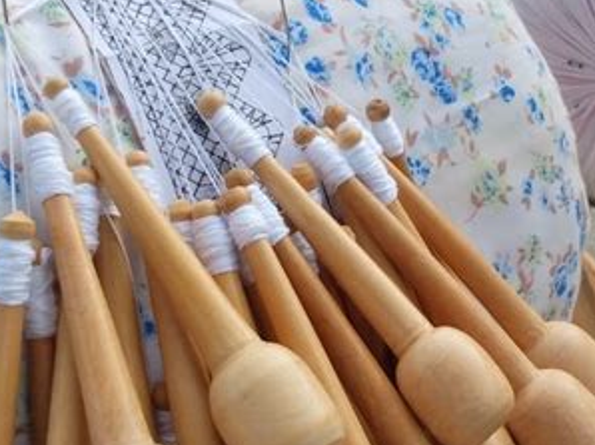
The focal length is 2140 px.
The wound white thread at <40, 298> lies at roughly 0.681 meters from the camera.
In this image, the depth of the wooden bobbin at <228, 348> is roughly 0.663 meters.
